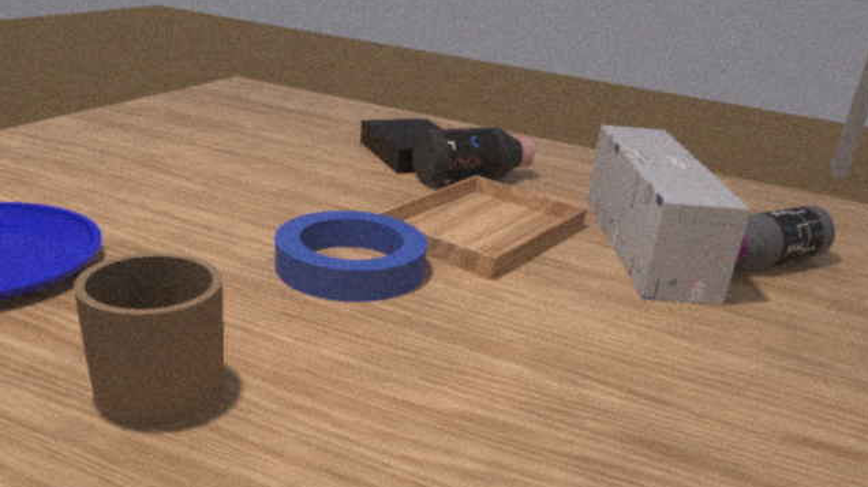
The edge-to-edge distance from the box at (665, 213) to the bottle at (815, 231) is 0.7 cm.
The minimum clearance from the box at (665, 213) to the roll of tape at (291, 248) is 16.0 cm.
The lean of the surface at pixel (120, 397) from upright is 2°.
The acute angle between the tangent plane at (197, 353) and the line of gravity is 2°.
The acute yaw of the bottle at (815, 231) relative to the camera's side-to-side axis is 30°.
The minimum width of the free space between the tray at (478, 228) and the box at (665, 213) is 1.7 cm.
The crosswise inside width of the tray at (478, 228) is 11.3 cm.
